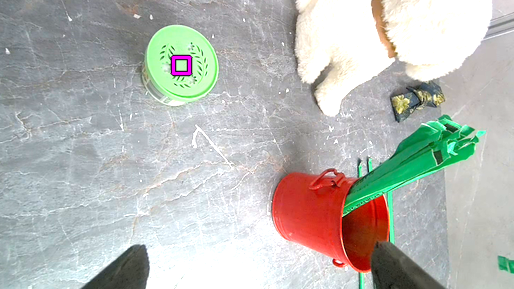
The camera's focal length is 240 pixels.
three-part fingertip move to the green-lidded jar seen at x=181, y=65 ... left by 2.9 in, up by 1.4 in, forward by 6.3 in
